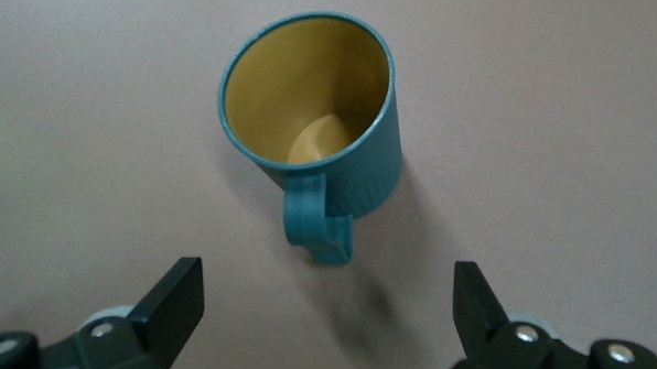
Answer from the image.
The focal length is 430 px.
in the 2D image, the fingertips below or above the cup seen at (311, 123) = Below
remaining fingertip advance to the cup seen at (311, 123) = 11.8 centimeters
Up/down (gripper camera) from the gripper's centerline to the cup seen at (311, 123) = Up
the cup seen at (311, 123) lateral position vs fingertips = Left 1.9 centimeters
